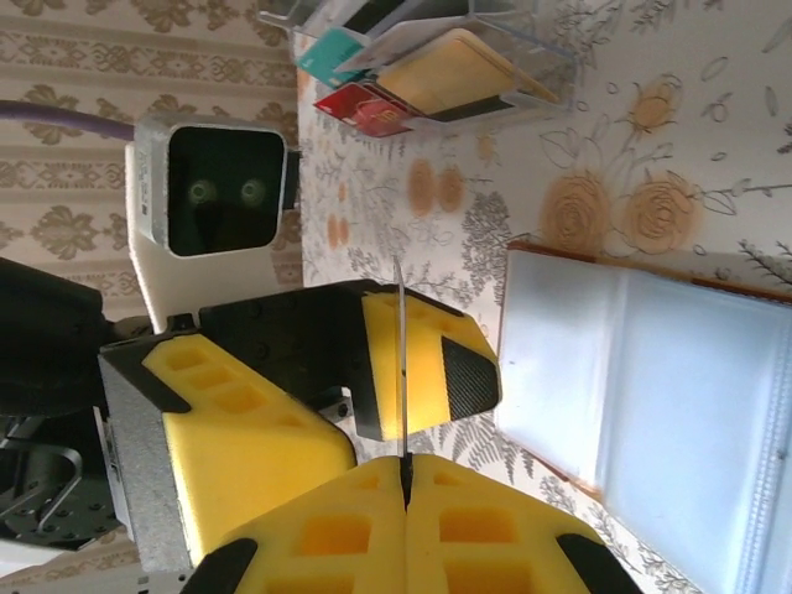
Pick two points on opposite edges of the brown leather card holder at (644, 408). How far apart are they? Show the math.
Actual size ≈ 9.6 cm
Edges: (640, 540), (661, 278)
Apparent size = √((661 - 640)² + (540 - 278)²) = 263 px
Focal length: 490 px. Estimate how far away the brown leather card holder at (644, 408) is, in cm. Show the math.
Depth = focal length · actual size / apparent size = 490 · 9.6 / 263 = 17.9 cm
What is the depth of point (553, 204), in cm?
21.9
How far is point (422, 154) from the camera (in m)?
0.33
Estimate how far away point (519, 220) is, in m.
0.24
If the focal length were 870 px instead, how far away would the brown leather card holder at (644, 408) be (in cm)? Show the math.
Depth = focal length · actual size / apparent size = 870 · 9.6 / 263 = 31.8 cm
